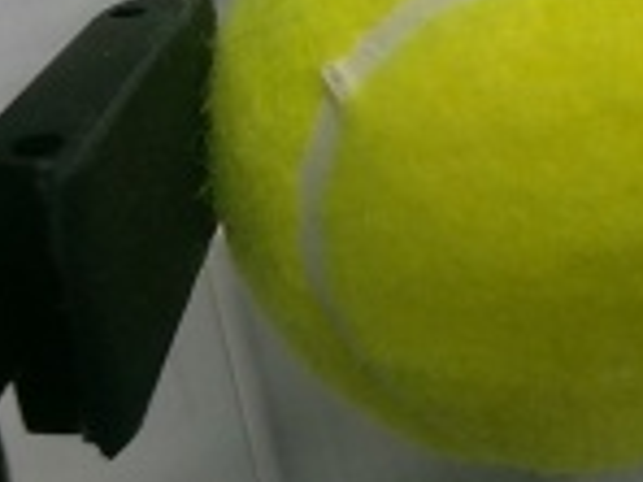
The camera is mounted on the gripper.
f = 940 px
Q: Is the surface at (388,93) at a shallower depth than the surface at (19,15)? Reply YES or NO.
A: YES.
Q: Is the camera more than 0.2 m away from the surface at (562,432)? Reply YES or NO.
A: NO.
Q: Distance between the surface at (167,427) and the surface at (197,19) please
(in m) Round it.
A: 0.06 m.
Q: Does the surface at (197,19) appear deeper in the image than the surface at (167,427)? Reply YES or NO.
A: NO.
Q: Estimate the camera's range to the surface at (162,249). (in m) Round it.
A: 0.10 m.
